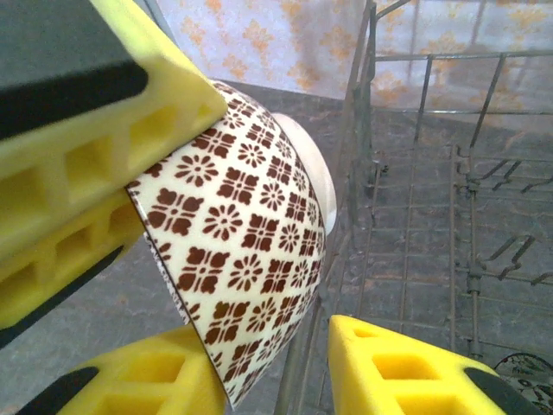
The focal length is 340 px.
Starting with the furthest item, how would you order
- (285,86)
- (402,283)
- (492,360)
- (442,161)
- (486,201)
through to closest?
(285,86) → (442,161) → (486,201) → (402,283) → (492,360)

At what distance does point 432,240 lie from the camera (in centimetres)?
38.9

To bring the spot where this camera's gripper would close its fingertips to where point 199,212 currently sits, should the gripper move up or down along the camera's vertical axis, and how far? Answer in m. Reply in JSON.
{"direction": "up", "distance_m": 0.034}

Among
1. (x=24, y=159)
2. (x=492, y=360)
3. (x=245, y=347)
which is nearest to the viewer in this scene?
(x=24, y=159)

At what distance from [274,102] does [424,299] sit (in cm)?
40.3

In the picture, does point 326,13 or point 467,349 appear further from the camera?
point 326,13

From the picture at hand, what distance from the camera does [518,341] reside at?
315 millimetres

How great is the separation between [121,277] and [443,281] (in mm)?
404

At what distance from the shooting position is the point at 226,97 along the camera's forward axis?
3.19 inches

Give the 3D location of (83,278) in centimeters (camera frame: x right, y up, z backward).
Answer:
(-3.9, -1.5, -6.6)

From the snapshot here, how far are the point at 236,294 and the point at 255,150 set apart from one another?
32mm

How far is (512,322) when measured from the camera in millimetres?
325

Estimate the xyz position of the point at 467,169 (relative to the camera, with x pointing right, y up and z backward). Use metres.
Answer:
(0.241, 0.045, -0.431)

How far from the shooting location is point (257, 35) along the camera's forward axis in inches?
21.33

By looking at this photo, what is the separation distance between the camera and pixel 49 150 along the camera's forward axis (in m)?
0.040

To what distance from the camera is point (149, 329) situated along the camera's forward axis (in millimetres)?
407

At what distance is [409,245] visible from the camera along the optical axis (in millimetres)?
393

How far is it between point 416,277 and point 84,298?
42.5cm

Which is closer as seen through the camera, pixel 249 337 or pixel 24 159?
pixel 24 159

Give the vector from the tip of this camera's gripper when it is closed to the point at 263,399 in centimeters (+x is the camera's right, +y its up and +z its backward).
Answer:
(-1.6, -16.1, -24.3)

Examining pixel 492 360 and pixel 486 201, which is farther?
pixel 486 201

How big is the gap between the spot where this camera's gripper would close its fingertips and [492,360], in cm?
31.4

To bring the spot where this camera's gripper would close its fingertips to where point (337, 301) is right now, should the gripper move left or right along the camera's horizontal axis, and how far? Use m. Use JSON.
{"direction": "right", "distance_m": 0.063}

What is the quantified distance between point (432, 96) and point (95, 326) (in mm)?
547

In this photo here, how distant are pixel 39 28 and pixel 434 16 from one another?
459mm

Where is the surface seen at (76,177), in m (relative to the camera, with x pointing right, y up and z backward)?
(-0.030, 0.004, -0.049)

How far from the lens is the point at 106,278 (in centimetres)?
46.3
